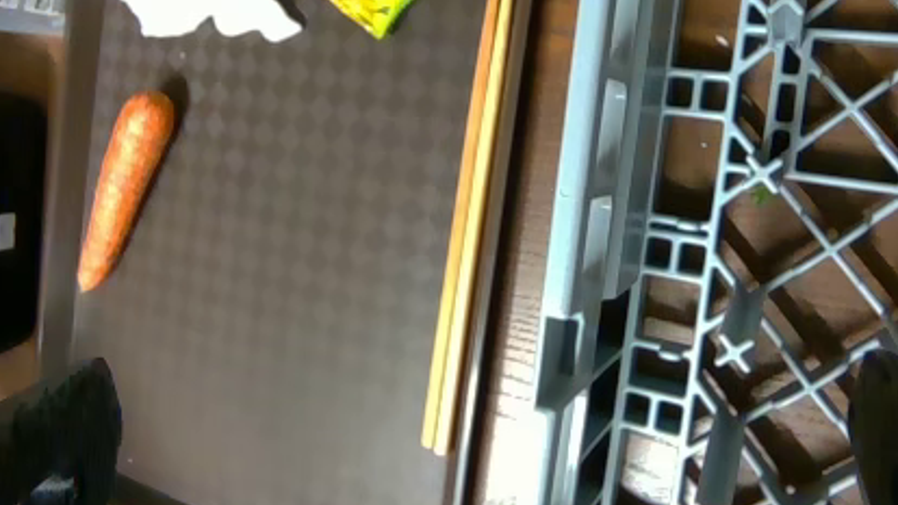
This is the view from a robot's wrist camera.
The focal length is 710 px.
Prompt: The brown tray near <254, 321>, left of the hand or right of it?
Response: Left, no doubt.

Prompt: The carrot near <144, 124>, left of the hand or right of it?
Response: Left, no doubt.

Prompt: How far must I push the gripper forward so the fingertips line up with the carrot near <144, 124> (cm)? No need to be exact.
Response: About 29 centimeters, forward only.

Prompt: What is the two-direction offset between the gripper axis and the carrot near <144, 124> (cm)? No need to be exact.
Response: It's 19 centimeters left and 7 centimeters down.

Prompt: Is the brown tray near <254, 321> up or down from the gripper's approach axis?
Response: It's down in the gripper's frame.

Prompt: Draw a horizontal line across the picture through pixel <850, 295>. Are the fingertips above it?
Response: No.

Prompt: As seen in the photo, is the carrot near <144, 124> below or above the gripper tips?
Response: The carrot near <144, 124> appears above the gripper tips in the photo.

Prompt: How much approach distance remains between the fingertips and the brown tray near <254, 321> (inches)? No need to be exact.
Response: 10 inches more.

